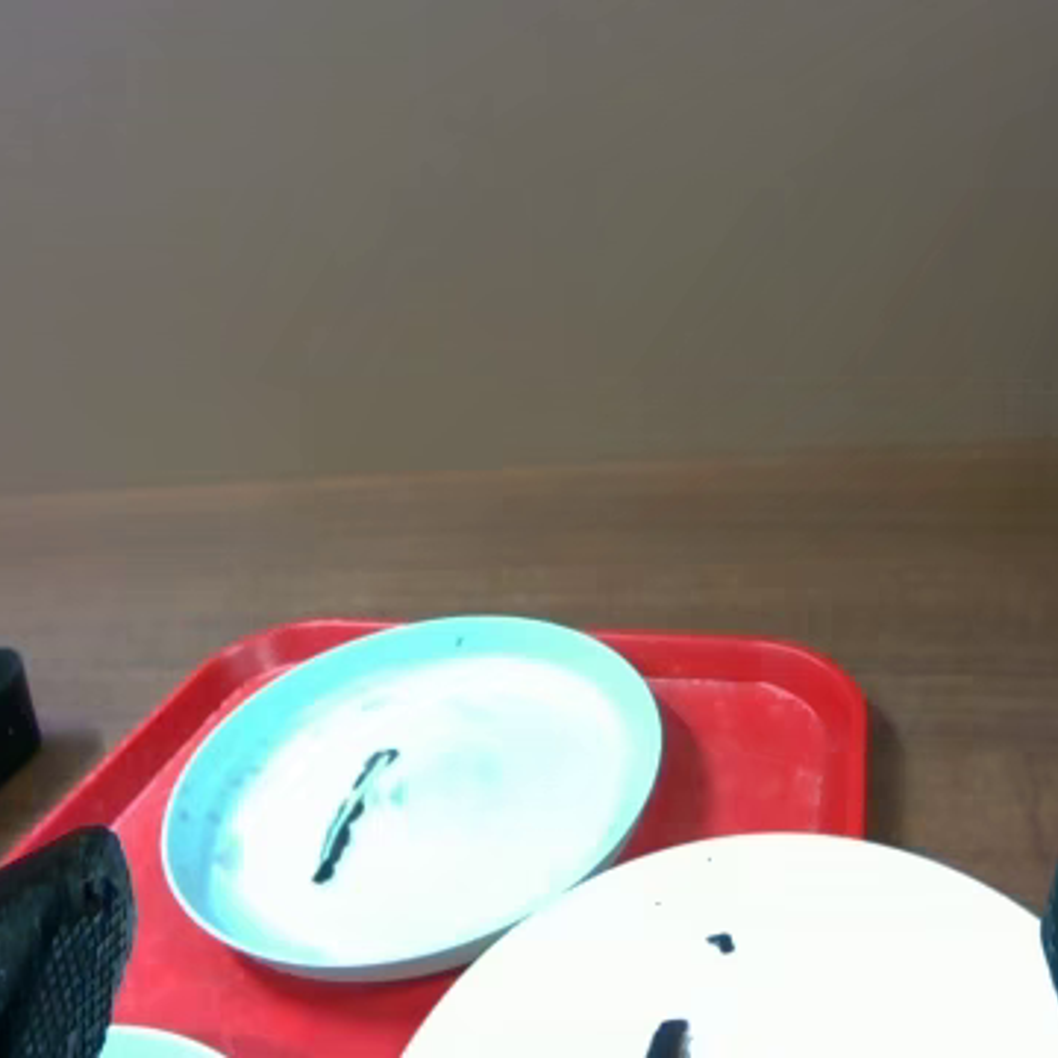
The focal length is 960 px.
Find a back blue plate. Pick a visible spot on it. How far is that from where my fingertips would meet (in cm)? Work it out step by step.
Where the fingertips would meet: at (586, 875), depth ≈ 9.5 cm
Back blue plate: at (412, 792), depth ≈ 37.3 cm
Forward = object depth − fingertip depth = 37.3 − 9.5 = 27.8 cm
Right of the fingertips ≈ -6.8 cm
Down from the fingertips ≈ 7.0 cm
Straight-line distance = √(forward² + right² + down²) = √(27.8² + (-6.8)² + 7.0²) = 29.5 cm
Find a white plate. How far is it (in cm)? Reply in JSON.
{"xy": [789, 956], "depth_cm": 27.2}
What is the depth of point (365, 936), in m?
0.316
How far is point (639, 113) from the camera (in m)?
0.530
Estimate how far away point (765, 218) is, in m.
0.549
